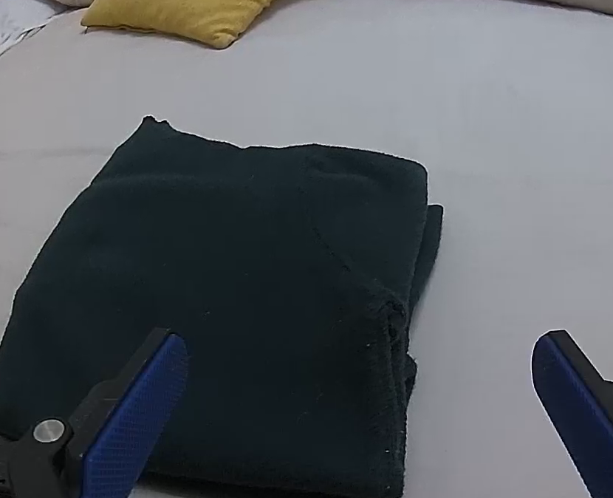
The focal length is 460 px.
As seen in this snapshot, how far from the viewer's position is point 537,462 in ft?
0.577

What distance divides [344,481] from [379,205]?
0.157 meters

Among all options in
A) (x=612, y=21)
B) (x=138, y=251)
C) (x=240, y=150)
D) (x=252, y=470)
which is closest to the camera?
(x=252, y=470)

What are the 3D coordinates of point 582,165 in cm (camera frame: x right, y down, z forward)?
(23.4, -6.9, 33.5)

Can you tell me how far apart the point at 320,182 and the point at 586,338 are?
0.185m

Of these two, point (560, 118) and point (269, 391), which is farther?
point (560, 118)

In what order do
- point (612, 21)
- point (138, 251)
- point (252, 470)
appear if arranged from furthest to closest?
point (612, 21), point (138, 251), point (252, 470)

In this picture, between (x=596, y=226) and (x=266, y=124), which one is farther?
(x=266, y=124)

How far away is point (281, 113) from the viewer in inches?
17.12

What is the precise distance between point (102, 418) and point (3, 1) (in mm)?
1242

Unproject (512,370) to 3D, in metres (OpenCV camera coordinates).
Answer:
(0.104, 0.065, 0.214)

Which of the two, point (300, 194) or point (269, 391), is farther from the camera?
point (300, 194)

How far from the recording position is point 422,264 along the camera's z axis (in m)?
0.269

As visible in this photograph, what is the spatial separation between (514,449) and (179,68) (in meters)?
0.552

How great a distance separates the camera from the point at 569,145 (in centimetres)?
35.8

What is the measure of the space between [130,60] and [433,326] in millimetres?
572

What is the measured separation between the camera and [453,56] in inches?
20.23

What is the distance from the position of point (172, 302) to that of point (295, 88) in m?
0.325

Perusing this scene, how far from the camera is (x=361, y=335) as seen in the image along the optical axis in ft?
0.661

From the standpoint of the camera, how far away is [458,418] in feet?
0.655

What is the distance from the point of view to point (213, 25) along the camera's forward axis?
0.591 m

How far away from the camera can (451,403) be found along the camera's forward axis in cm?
20.6

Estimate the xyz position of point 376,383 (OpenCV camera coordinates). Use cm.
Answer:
(2.8, 5.7, 18.7)
